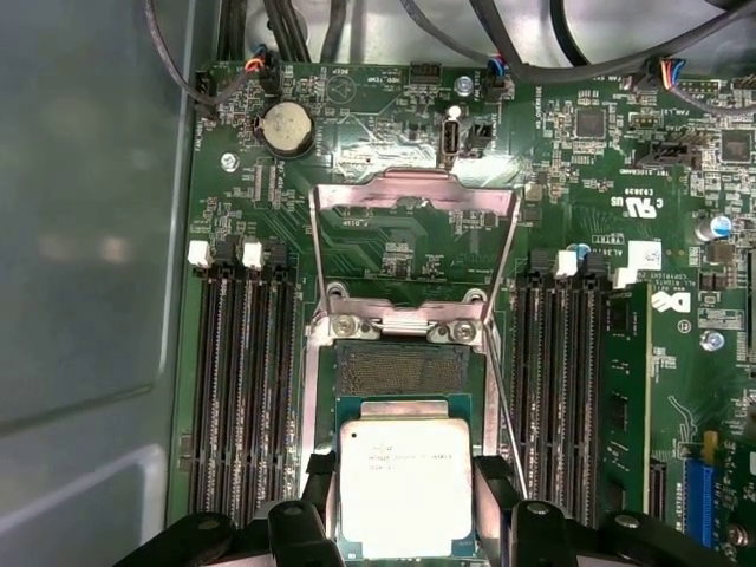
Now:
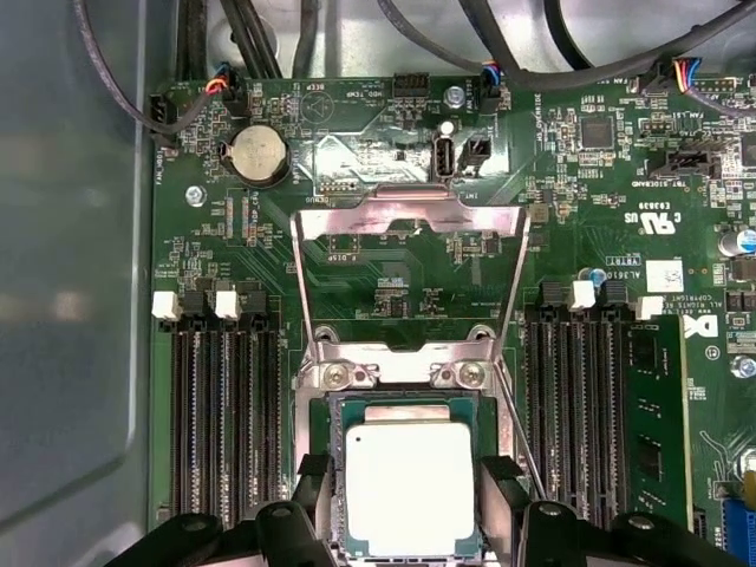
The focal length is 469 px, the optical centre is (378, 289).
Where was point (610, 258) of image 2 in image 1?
[595, 236]
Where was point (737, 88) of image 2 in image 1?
[721, 89]
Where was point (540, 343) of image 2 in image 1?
[527, 307]
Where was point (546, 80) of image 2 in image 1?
[546, 74]
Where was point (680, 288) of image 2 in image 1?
[658, 267]
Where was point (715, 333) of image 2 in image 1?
[687, 309]
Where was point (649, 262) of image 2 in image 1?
[631, 242]
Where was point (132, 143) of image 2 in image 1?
[177, 112]
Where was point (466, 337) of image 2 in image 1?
[461, 299]
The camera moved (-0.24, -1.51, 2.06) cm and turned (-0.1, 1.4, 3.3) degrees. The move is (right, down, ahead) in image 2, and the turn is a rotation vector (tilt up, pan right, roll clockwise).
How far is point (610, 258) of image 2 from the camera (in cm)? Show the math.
In image 1: (595, 236)
Lens distortion: small
Without the rotation = (595, 236) rotated by (0.1, -1.4, -3.3) degrees = (578, 224)
Disparity in y = 224 - 258 = -34 px
Pixels from centre = 224 - 289 = -65 px
Depth = (focal length · move down - pixels from centre · move ahead) / disparity = (469 · (-1.51) - (-65) · 2.06) / (-34) = (-708.19 - (-133.9)) / (-34) = -574.29 / (-34) = 16.9 cm
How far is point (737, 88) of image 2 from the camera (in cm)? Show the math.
In image 1: (721, 89)
Lens distortion: small
Without the rotation = (721, 89) rotated by (0.1, -1.4, -3.3) degrees = (692, 73)
Disparity in x = 692 - 737 = -45 px
Pixels from centre = 692 - 378 = 314 px
Depth = (focal length · move right - pixels from centre · move ahead) / disparity = (469 · (-0.24) - 314 · 2.06) / (-45) = (-112.56 - 646.84) / (-45) = -759.4 / (-45) = 16.9 cm
